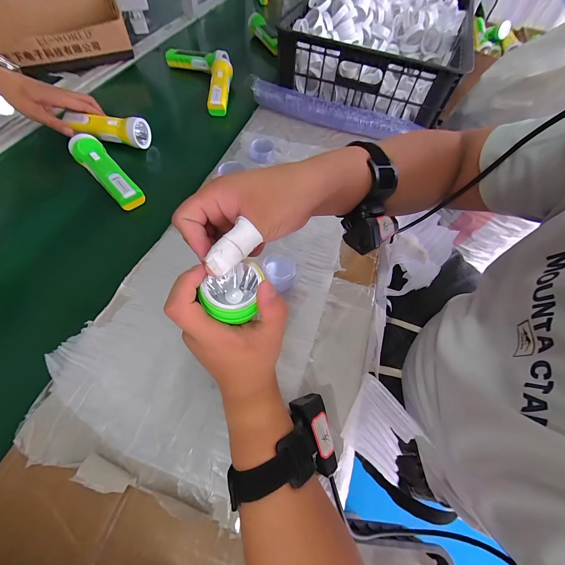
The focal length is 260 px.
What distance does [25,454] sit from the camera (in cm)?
26.2

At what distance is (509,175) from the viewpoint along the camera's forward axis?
0.827 feet

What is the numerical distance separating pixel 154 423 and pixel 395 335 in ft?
1.289

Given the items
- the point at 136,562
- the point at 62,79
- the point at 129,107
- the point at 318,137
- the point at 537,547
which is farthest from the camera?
the point at 129,107

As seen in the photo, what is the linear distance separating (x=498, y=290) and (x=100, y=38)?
0.945 meters

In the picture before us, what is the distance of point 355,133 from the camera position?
0.566 m

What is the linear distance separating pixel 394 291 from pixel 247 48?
1.205m

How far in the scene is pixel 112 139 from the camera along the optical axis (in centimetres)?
51.0

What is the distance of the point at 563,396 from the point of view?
0.546 ft

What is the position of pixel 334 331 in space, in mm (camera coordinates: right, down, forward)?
(70, 66, 352)

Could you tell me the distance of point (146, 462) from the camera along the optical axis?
26.4 centimetres

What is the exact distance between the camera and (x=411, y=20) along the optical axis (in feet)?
2.166

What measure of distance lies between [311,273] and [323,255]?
41 millimetres

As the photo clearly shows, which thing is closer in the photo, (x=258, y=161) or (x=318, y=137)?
(x=258, y=161)

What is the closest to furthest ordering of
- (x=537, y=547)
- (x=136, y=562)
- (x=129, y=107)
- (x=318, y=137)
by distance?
(x=537, y=547)
(x=136, y=562)
(x=318, y=137)
(x=129, y=107)

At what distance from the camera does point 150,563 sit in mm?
232

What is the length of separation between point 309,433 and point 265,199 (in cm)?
21.7

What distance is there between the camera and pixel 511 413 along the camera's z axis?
0.179m

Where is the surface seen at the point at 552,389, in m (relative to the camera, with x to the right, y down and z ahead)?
(0.180, 0.072, 0.173)

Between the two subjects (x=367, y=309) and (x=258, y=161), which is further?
(x=258, y=161)

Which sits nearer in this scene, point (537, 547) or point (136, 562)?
point (537, 547)

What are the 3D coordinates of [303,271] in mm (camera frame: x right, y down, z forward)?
(32, -17, 397)

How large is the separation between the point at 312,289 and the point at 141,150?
449 mm
